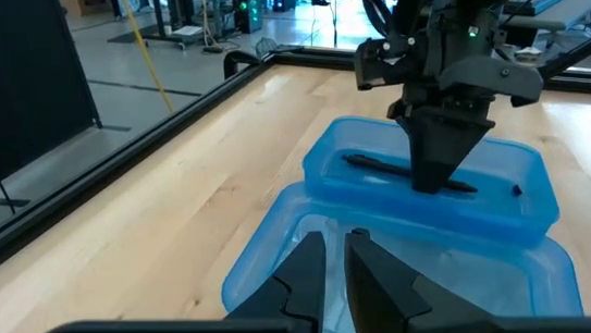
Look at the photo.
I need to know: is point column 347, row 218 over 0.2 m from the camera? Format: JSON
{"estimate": true}
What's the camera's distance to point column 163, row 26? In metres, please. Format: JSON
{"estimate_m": 3.92}
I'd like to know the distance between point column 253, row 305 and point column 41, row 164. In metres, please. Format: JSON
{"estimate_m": 2.28}
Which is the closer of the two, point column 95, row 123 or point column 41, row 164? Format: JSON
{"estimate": "point column 41, row 164"}
